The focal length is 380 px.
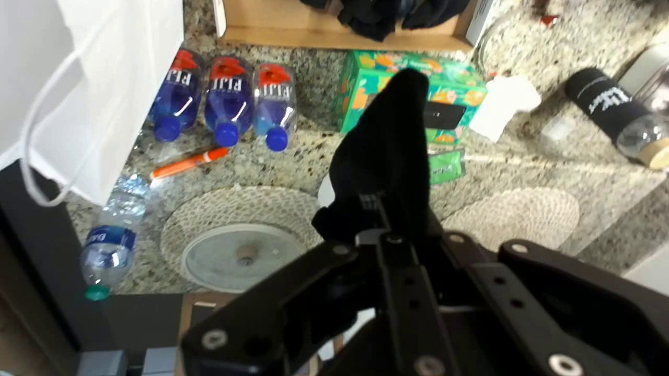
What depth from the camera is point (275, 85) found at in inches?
22.35

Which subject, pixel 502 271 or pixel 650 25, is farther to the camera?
pixel 650 25

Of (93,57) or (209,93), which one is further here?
(209,93)

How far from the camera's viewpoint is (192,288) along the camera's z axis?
861 millimetres

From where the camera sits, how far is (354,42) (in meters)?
0.590

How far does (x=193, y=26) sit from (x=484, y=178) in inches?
22.35

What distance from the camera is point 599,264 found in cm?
95.5

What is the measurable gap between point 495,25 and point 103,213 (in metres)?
0.687

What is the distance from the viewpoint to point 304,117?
0.649 metres

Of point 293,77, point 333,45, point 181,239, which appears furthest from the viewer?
point 181,239

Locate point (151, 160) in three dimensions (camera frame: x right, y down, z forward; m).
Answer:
(-0.285, -0.043, 0.590)

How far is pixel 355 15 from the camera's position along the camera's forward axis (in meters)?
0.555

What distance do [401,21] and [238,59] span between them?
0.848 ft

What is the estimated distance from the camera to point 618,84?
2.425ft

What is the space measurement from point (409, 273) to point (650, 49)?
2.794 feet

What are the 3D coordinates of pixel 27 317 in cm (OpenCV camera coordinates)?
(-162.1, 67.8, 201.1)

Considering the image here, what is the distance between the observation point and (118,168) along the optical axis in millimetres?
366
